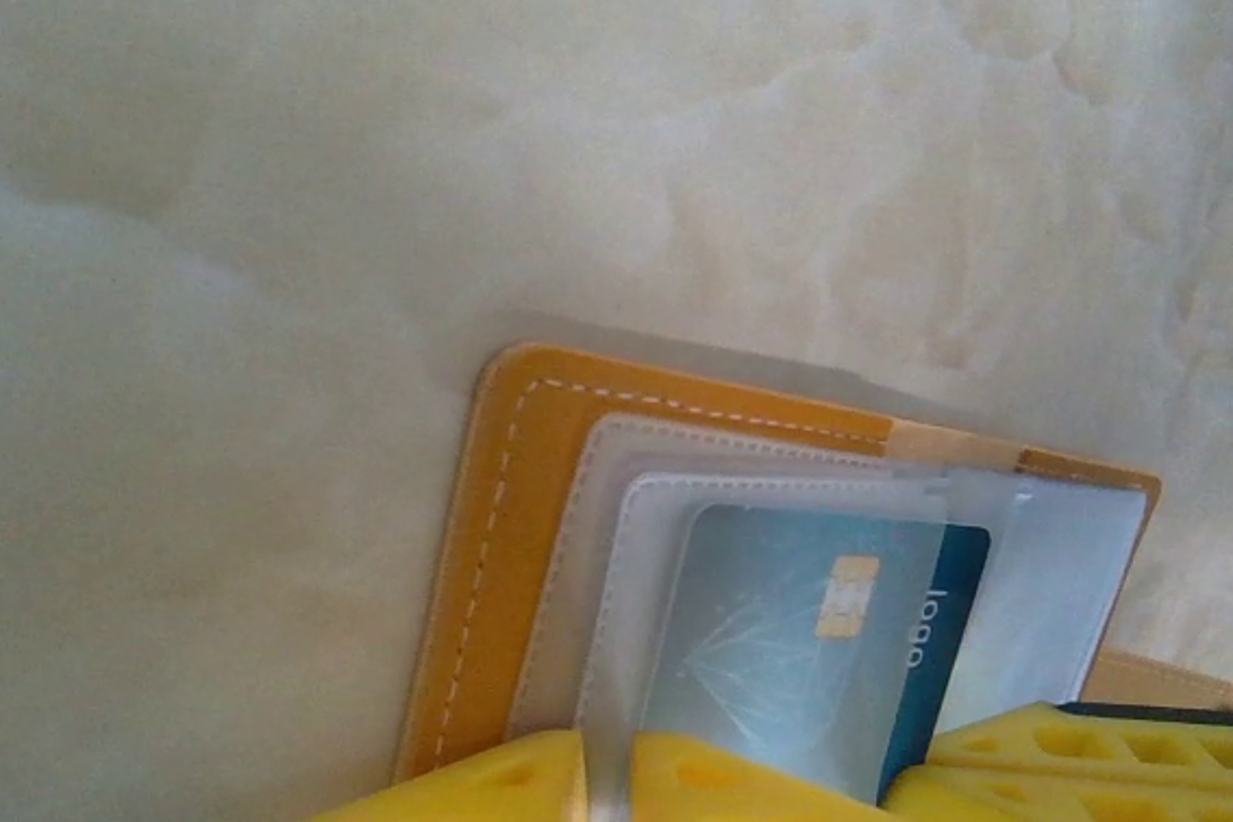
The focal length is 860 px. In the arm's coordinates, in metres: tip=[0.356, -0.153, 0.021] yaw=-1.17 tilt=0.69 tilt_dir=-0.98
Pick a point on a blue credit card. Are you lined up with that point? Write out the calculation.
Blue credit card: at (938, 636)
Going straight down, the gripper lands at: (593, 762)
Offset right in the picture: about 0.056 m
Offset up in the picture: about 0.000 m
Picture right, in the arm's axes = (cos(yaw), sin(yaw)) = (cos(-1.17), sin(-1.17)) = (0.390, -0.921)
Picture up, in the arm's axes = (-sin(yaw), cos(yaw)) = (0.921, 0.390)
Move = offset right * picture right + offset up * picture up = 0.056 * (0.390, -0.921) + 0.000 * (0.921, 0.390) = (0.022, -0.052) m
Goal = tip + move = (0.356, -0.153) + (0.022, -0.052) = (0.378, -0.205) m
Length of the move = sqrt(0.022^2 + (-0.052)^2) = 0.056 m
Lined up (within 0.02 m)? 0.056 >= 0.02, so no
